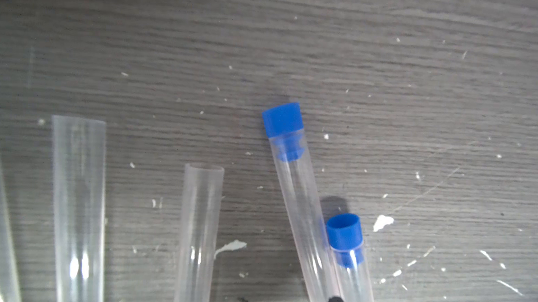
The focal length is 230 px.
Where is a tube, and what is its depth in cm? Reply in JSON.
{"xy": [202, 183], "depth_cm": 10.3}
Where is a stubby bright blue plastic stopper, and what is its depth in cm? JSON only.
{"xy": [343, 226], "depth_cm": 10.1}
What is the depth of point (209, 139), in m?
0.10
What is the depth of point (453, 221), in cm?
12.3
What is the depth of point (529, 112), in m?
0.12
